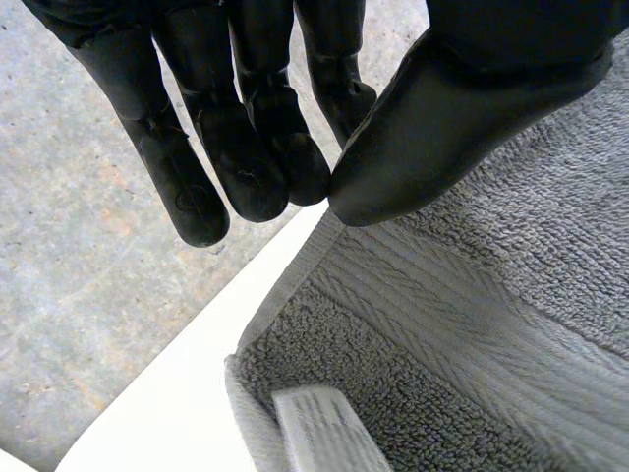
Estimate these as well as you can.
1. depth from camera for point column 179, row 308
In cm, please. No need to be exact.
50 centimetres
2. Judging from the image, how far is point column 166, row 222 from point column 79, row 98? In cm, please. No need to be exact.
17 centimetres
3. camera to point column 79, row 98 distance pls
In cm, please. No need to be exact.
44 centimetres
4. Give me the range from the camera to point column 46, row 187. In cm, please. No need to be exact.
43 centimetres
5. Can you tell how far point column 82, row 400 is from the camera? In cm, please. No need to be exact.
45 centimetres
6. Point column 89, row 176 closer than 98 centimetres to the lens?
yes
